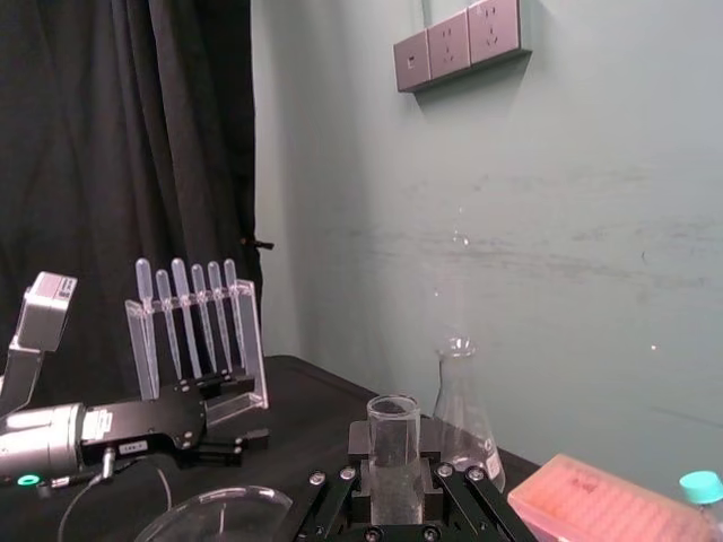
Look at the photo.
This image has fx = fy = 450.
The estimated depth of point (688, 63) from the camera is 20.7 inches.
The distance between the lens and point (278, 299) is 58.6 inches.
The range from the camera to point (626, 443) is 26.1 inches.
The range from the camera to point (67, 300) is 11.8 inches.
